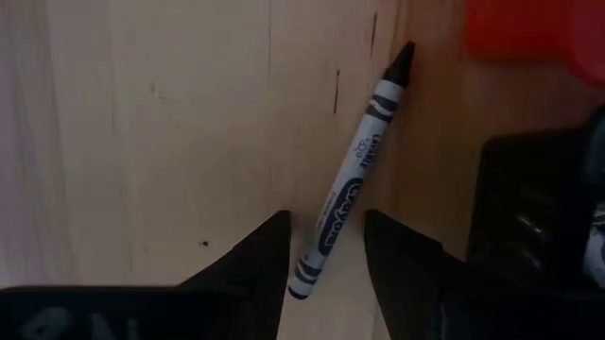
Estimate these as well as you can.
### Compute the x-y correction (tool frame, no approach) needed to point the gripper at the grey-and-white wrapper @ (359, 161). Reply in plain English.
Just 0.7 centimeters right and 2.7 centimeters up.

